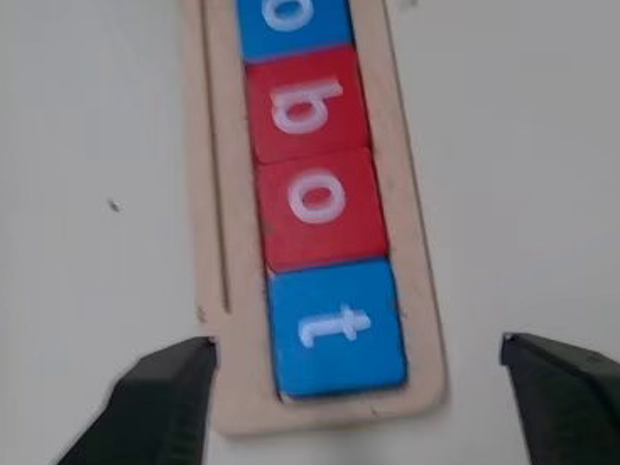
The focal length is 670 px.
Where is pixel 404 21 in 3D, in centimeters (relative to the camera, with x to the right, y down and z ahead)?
(2.7, -5.9, 19.4)

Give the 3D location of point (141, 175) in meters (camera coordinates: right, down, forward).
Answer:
(-0.049, -0.016, 0.195)

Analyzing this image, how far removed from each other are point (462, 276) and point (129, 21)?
13.0 cm

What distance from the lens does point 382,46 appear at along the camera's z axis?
187 mm

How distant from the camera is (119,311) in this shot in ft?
0.601

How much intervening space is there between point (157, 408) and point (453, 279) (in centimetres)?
11.0

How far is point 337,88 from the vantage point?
18.0cm

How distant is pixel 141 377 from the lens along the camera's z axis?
7.7cm

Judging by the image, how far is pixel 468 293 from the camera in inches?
6.54

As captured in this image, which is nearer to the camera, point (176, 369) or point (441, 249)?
point (176, 369)

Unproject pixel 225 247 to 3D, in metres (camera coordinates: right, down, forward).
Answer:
(-0.023, 0.004, 0.180)

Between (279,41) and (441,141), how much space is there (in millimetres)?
52

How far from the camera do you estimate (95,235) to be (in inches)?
7.55

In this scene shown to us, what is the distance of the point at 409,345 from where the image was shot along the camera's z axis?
0.160 m

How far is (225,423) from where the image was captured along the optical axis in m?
0.165

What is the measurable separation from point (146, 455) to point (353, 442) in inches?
4.03

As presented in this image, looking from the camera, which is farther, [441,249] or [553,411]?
[441,249]

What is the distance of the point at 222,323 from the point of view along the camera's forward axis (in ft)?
0.567

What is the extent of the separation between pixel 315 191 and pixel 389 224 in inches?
0.81

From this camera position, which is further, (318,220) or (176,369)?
(318,220)
